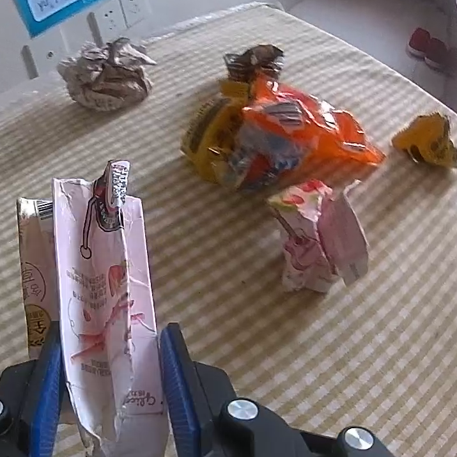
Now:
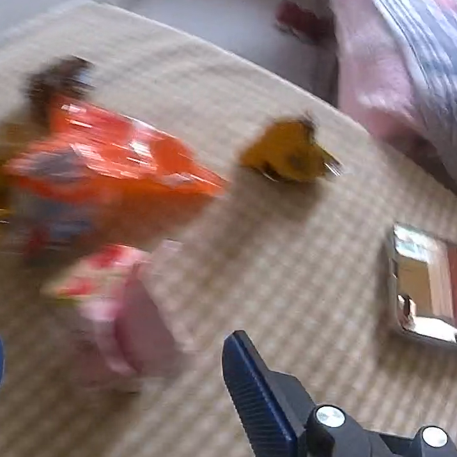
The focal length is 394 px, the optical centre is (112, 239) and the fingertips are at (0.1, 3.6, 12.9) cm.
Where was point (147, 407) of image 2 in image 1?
[329, 305]
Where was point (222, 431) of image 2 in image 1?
[380, 333]
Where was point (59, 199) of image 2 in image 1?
[284, 136]
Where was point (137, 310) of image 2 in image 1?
[336, 225]
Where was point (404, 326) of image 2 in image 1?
out of view
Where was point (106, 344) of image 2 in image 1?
[319, 241]
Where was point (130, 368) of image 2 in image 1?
[331, 264]
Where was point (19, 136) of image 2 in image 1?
[236, 94]
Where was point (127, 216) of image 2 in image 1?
[314, 171]
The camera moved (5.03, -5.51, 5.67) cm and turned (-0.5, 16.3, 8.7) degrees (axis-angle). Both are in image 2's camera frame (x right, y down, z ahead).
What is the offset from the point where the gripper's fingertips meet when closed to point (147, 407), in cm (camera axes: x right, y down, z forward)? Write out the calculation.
Match in image 1: (329, 305)
Lens distortion: noticeable, but triangulation still works here
With the camera's turn undone = (329, 305) rotated by (0.5, -16.3, -8.7) degrees = (206, 273)
Shift in y = 273 - 407 = -134 px
Pixels from centre = 273 - 239 = 34 px
Depth = (focal length * move down - pixels from centre * move ahead) / shift = (394 * (-5.51) - 34 * 5.67) / (-134) = (-2170.94 - 192.78) / (-134) = -2363.72 / (-134) = 17.6 cm
Right of the camera ~ 1.7 cm
Down from the camera ~ 8.0 cm
From the fingertips = (right, down, depth) - fingertips = (1.7, 8.0, 17.6) - (0.1, 3.6, 12.9) = (1.6, 4.4, 4.7) cm
Would the fingertips close on that exact spot? no
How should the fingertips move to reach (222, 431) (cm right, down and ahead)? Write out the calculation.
Match in image 1: (380, 333)
Lens distortion: too large to triangulate
Depth ~ 15.7 cm
Right of the camera ~ 4.9 cm
Down from the camera ~ 8.6 cm
From the fingertips = (right, down, depth) - fingertips = (4.9, 8.6, 15.7) - (0.1, 3.6, 12.9) = (4.8, 5.0, 2.8) cm
Would the fingertips close on that exact spot? no
